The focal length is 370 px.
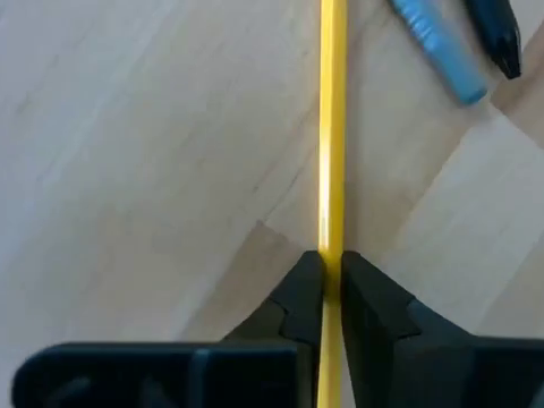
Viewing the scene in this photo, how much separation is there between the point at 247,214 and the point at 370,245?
0.109ft

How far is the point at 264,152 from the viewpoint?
0.300 ft

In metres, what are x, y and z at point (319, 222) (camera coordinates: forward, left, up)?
(0.094, -0.012, -0.005)

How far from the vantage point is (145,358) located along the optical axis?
0.035 meters

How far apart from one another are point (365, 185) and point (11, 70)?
0.087m

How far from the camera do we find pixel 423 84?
9.1 centimetres

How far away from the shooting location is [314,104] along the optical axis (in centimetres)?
9.0

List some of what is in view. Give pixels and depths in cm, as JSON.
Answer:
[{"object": "yellow pencil", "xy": [332, 135], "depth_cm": 9.0}]

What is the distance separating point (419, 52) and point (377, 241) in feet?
0.162

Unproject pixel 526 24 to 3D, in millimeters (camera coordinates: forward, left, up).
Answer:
(89, -66, 46)

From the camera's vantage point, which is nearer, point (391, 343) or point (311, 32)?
point (391, 343)

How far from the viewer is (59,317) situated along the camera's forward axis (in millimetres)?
95

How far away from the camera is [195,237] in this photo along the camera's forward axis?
0.307 ft

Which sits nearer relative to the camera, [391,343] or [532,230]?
[391,343]

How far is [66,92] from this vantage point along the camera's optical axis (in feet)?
0.288

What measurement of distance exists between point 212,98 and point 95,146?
0.030 metres

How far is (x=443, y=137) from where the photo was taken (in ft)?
0.304
